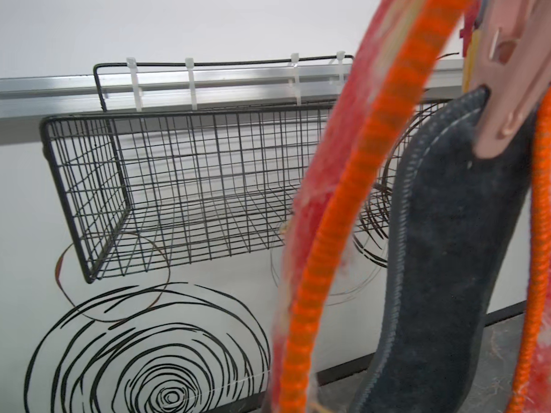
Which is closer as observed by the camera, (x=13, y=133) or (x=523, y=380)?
(x=523, y=380)

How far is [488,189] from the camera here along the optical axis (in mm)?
108

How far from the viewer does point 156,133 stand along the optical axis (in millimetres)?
323

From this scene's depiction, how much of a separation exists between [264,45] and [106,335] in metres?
0.38

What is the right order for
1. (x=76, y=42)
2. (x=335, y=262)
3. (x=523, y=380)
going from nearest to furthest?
(x=335, y=262), (x=523, y=380), (x=76, y=42)

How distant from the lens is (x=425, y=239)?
0.364 ft

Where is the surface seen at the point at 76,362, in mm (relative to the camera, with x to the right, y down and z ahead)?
(-252, 187, 389)

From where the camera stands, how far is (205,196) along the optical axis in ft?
1.26

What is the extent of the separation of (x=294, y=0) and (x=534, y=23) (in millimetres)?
298

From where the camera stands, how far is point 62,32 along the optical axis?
299mm

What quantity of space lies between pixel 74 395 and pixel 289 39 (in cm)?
49.1

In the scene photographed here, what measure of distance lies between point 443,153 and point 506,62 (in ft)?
0.10

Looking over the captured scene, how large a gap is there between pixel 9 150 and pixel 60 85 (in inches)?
3.80

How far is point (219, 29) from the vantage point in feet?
1.08

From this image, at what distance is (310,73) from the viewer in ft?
1.09

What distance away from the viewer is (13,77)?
30.0cm

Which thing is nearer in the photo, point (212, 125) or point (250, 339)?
point (212, 125)

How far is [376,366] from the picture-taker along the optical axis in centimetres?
12.6

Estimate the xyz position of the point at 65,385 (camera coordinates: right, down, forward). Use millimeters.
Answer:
(-267, 215, 390)

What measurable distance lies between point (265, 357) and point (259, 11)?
430mm

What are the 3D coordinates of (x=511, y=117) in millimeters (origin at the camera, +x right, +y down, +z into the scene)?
(78, -27, 99)

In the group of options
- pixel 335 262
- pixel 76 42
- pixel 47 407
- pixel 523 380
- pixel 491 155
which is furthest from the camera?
pixel 47 407

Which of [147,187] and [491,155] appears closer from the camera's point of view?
[491,155]
